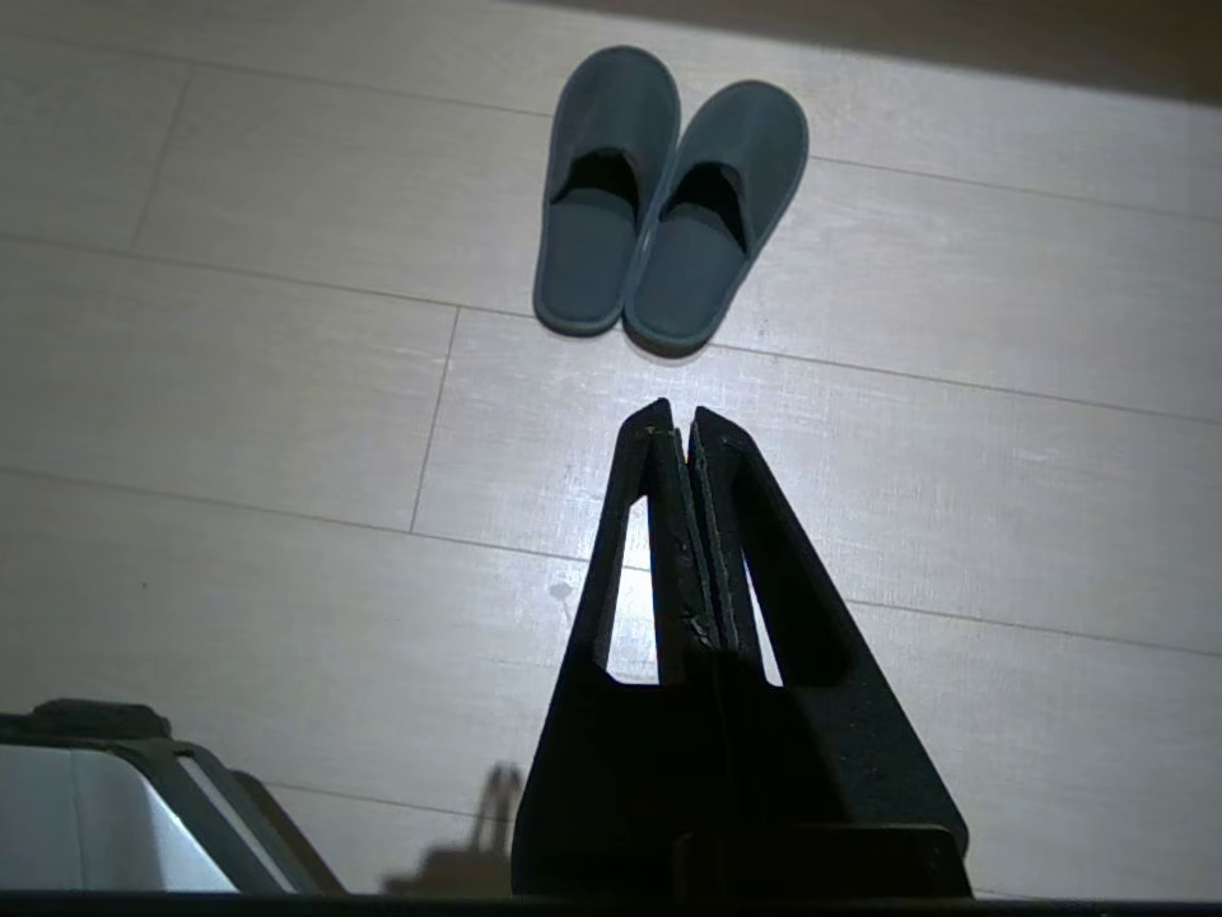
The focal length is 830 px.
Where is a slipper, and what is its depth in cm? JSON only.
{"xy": [612, 142], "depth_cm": 66.5}
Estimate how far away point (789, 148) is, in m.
0.717
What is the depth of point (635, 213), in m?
0.706
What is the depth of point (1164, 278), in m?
0.730
